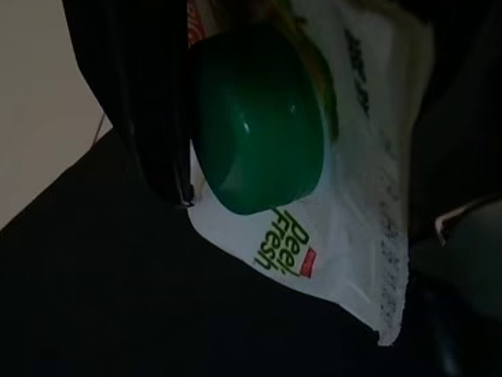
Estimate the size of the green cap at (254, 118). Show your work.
Actual size: about 2.7 cm
Opposite edges: (231, 31), (278, 207)
Size in pixels = sqrt((278 - 231)^2 + (207 - 31)^2) = 182 px
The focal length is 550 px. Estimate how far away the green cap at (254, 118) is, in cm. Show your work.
Distance = focal length * actual size / size in pixels = 550 * 2.7 / 182 = 8.2 cm
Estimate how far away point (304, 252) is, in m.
0.114
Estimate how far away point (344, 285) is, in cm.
11.0
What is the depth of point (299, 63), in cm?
7.6
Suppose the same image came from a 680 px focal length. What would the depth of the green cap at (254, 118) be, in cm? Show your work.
Distance = focal length * actual size / size in pixels = 680 * 2.7 / 182 = 10.1 cm
